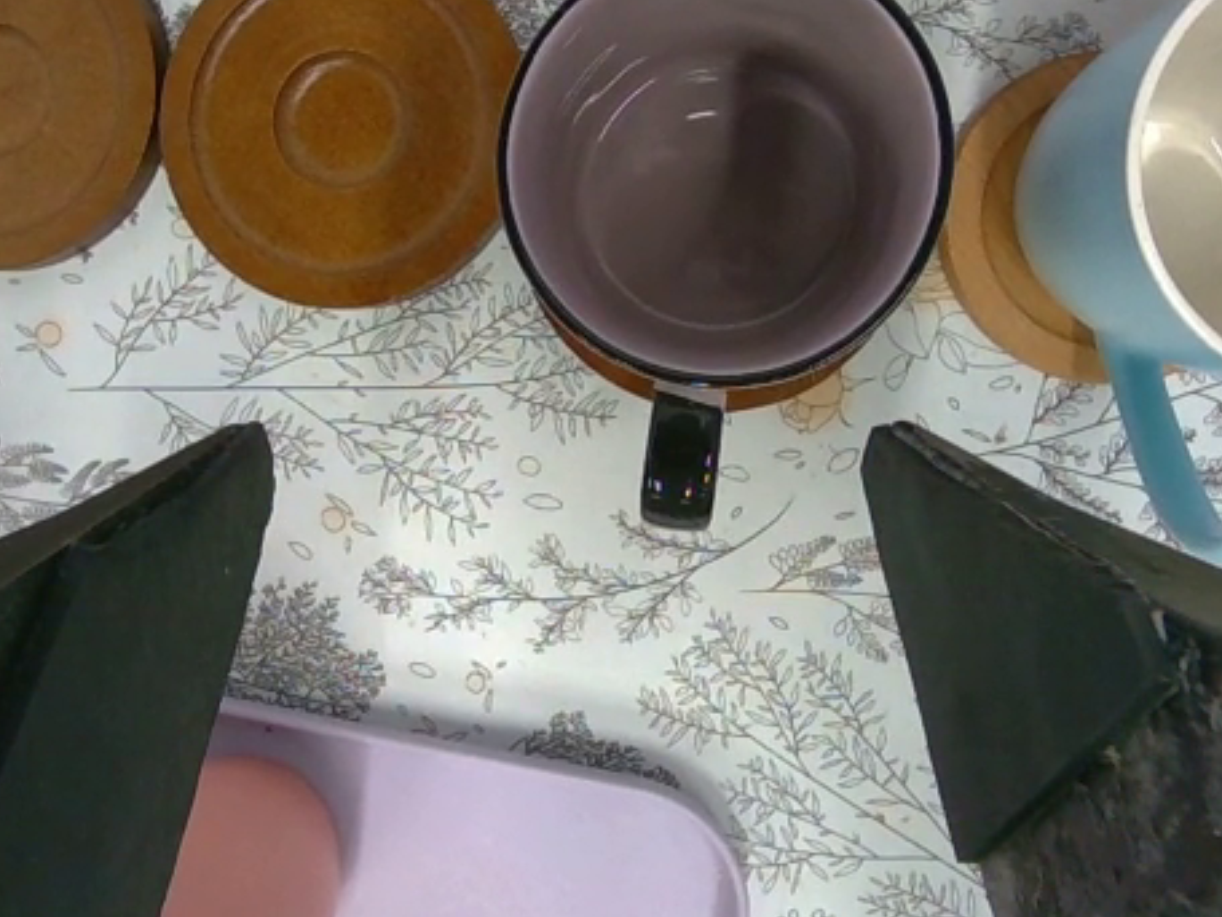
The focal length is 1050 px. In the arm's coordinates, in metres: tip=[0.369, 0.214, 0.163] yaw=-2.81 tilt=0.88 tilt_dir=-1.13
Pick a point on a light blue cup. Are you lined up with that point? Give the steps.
Light blue cup: pixel (1220, 183)
Going straight down, the gripper lands at: (641, 386)
Error right in the image ≈ 0.154 m
Error up in the image ≈ 0.055 m
Image right, in the arm's axes = (cos(yaw), sin(yaw)) = (cos(-2.81), sin(-2.81)) = (-0.946, -0.326)
Image up, in the arm's axes = (-sin(yaw), cos(yaw)) = (0.326, -0.946)
Move = error right × image right + error up × image up = 0.154 × (-0.946, -0.326) + 0.055 × (0.326, -0.946) = (-0.128, -0.102) m
Goal = tip + move = (0.369, 0.214) + (-0.128, -0.102) = (0.241, 0.112) m
Distance to move = √((-0.128)² + (-0.102)²) = 0.164 m
Lined up (within 0.02 m)? 0.164 ≥ 0.02, so no
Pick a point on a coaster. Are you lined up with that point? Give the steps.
Coaster: pixel (338, 79)
Going straight down, the gripper lands at: (641, 386)
Error right in the image ≈ -0.087 m
Error up in the image ≈ 0.088 m
Image right, in the arm's axes = (cos(yaw), sin(yaw)) = (cos(-2.81), sin(-2.81)) = (-0.946, -0.326)
Image up, in the arm's axes = (-sin(yaw), cos(yaw)) = (0.326, -0.946)
Move = error right × image right + error up × image up = -0.087 × (-0.946, -0.326) + 0.088 × (0.326, -0.946) = (0.111, -0.055) m
Goal = tip + move = (0.369, 0.214) + (0.111, -0.055) = (0.480, 0.159) m
Distance to move = √(0.111² + (-0.055)²) = 0.124 m
Lined up (within 0.02 m)? 0.124 ≥ 0.02, so no
